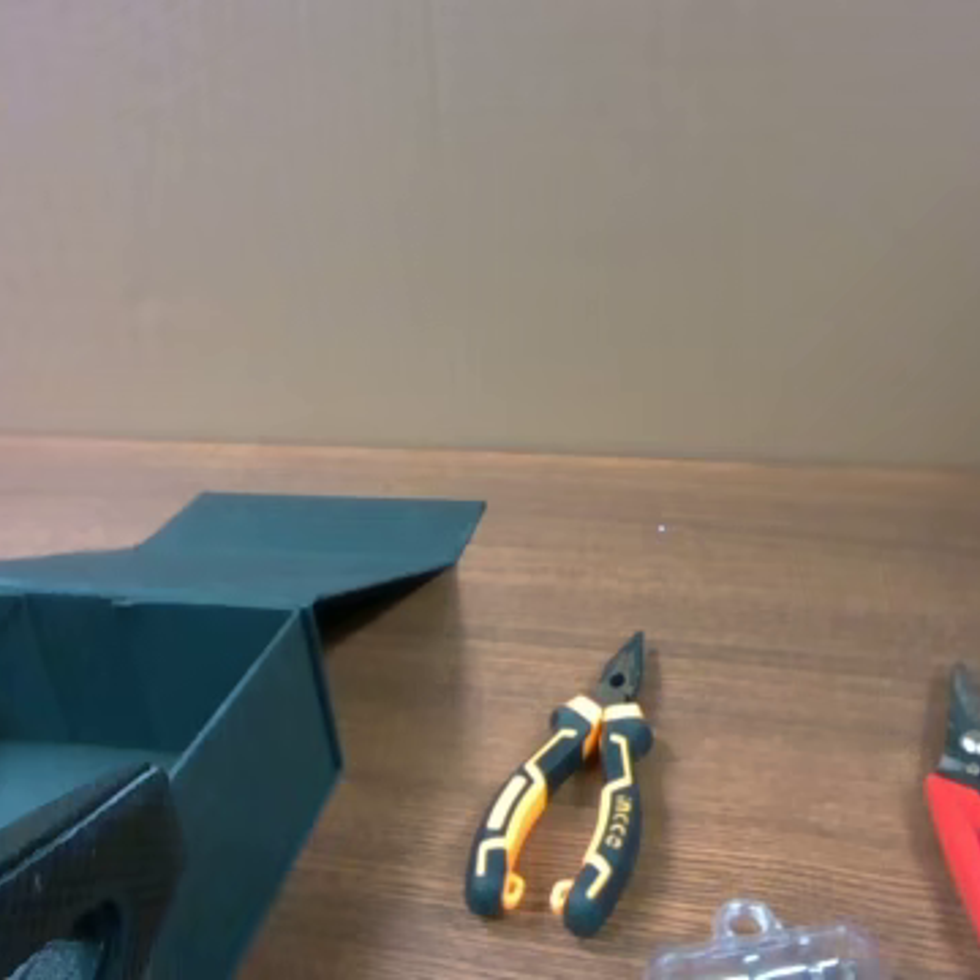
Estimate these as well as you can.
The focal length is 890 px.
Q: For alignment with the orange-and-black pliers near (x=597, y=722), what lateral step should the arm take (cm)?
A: Left 0.7 cm
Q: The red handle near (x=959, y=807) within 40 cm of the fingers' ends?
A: Yep
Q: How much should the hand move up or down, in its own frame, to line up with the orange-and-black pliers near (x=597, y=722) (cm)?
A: Down 16.7 cm
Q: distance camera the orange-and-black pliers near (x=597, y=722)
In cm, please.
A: 36.2 cm
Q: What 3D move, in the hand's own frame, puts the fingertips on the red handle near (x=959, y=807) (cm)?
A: Right 12.6 cm, down 16.7 cm, forward 17.1 cm
